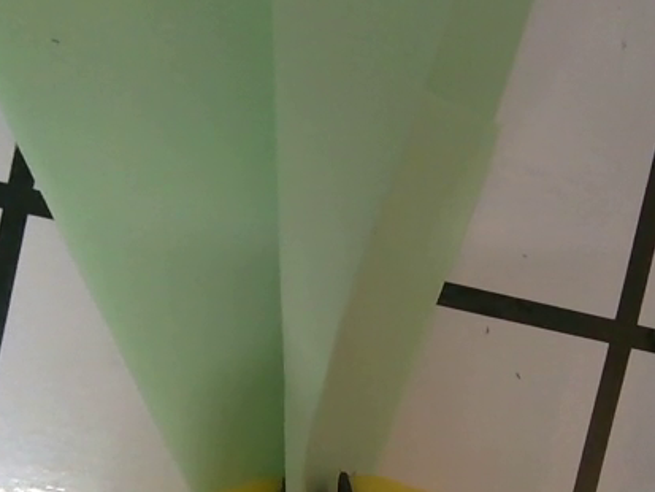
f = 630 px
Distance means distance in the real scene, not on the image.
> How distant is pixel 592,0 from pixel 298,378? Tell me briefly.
Pixel 298,378 and pixel 592,0 are 7.7 cm apart.
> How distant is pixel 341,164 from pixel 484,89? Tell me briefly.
Pixel 484,89 and pixel 341,164 are 2.6 cm apart.
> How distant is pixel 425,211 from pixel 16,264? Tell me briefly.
Pixel 16,264 and pixel 425,211 are 6.4 cm apart.
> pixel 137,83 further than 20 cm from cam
nope
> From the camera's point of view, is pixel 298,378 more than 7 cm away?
yep
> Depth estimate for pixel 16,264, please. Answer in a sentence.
The distance from the camera to pixel 16,264 comes out to 9.5 cm.
